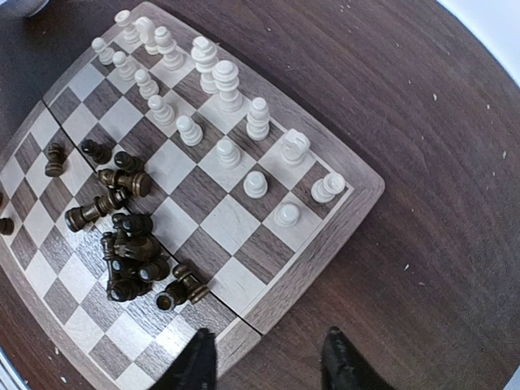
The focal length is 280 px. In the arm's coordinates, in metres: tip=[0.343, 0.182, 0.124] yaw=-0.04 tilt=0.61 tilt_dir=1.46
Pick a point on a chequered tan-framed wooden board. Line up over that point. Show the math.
Chequered tan-framed wooden board: at (257, 266)
Going straight down, the gripper lands at: (261, 298)
Gap right in the picture ≈ -0.003 m
Gap up in the picture ≈ 0.022 m
Picture right, in the arm's axes = (cos(yaw), sin(yaw)) = (cos(-0.04), sin(-0.04)) = (0.999, -0.040)
Picture up, in the arm's axes = (-sin(yaw), cos(yaw)) = (0.040, 0.999)
Move = gap right × picture right + gap up × picture up = -0.003 × (0.999, -0.040) + 0.022 × (0.040, 0.999) = (-0.002, 0.022) m
New position = tip + move = (0.343, 0.182) + (-0.002, 0.022) = (0.341, 0.204) m
Length of the move = √((-0.002)² + 0.022²) = 0.022 m
Lined up already (within 0.02 m)? 0.022 ≥ 0.02, so no
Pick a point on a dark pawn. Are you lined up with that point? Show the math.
Dark pawn: at (100, 153)
Going straight down, the gripper lands at: (261, 298)
Gap right in the picture ≈ -0.117 m
Gap up in the picture ≈ 0.098 m
Picture right, in the arm's axes = (cos(yaw), sin(yaw)) = (cos(-0.04), sin(-0.04)) = (0.999, -0.040)
Picture up, in the arm's axes = (-sin(yaw), cos(yaw)) = (0.040, 0.999)
Move = gap right × picture right + gap up × picture up = -0.117 × (0.999, -0.040) + 0.098 × (0.040, 0.999) = (-0.113, 0.103) m
New position = tip + move = (0.343, 0.182) + (-0.113, 0.103) = (0.230, 0.285) m
Length of the move = √((-0.113)² + 0.103²) = 0.153 m
Lined up (within 0.02 m)? 0.153 ≥ 0.02, so no
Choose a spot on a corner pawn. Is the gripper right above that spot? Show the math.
Corner pawn: at (327, 187)
Going straight down, the gripper lands at: (261, 298)
Gap right in the picture ≈ 0.039 m
Gap up in the picture ≈ 0.069 m
Picture right, in the arm's axes = (cos(yaw), sin(yaw)) = (cos(-0.04), sin(-0.04)) = (0.999, -0.040)
Picture up, in the arm's axes = (-sin(yaw), cos(yaw)) = (0.040, 0.999)
Move = gap right × picture right + gap up × picture up = 0.039 × (0.999, -0.040) + 0.069 × (0.040, 0.999) = (0.042, 0.067) m
New position = tip + move = (0.343, 0.182) + (0.042, 0.067) = (0.385, 0.249) m
Length of the move = √(0.042² + 0.067²) = 0.079 m
Lined up (within 0.02 m)? 0.079 ≥ 0.02, so no
